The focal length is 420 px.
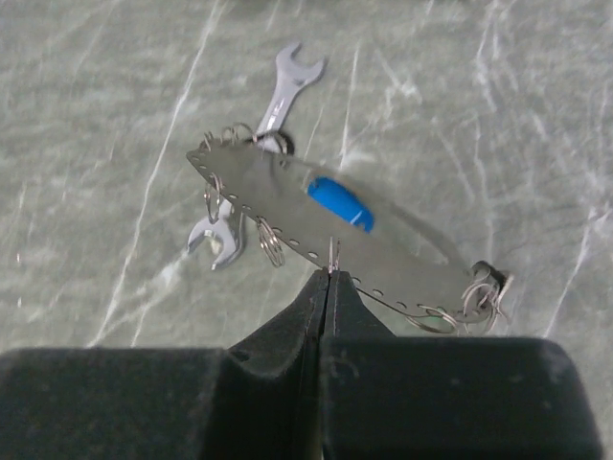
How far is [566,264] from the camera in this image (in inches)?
10.10

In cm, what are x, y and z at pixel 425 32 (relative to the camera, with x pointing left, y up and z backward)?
(-9.2, 15.3, -31.1)

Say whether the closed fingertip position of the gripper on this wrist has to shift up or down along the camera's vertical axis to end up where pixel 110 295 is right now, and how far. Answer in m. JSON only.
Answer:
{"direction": "down", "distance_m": 0.021}

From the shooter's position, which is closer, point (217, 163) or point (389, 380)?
point (389, 380)

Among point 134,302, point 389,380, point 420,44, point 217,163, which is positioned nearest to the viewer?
point 389,380

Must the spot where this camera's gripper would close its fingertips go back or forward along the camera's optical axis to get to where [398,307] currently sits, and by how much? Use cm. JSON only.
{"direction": "forward", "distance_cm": 10.0}

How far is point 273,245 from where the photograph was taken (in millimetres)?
262

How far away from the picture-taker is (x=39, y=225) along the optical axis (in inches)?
10.73

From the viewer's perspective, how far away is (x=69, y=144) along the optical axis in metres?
0.29

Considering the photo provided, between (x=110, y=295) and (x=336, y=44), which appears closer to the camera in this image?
(x=110, y=295)

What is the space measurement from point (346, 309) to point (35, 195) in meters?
0.26

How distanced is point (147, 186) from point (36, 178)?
2.73 inches

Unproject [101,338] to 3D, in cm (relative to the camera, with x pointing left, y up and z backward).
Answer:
(11.7, -6.3, -25.2)

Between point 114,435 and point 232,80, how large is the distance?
0.977 ft

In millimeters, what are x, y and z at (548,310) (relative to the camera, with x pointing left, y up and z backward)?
(-153, -51, -248)

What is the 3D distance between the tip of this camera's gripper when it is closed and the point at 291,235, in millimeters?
113

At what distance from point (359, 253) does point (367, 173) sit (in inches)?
2.22

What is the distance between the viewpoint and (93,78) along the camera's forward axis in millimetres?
303

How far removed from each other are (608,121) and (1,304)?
1.385 feet

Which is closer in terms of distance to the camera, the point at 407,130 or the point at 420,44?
the point at 407,130

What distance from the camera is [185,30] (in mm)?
314

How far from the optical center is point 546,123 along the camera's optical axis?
287 mm

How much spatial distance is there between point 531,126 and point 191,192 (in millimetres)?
243

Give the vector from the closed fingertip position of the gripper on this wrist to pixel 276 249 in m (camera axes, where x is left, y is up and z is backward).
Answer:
(0.028, 0.006, -0.113)

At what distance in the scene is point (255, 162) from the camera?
0.28m

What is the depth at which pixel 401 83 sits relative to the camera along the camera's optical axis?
298mm

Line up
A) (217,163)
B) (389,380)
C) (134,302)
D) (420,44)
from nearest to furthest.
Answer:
(389,380), (134,302), (217,163), (420,44)
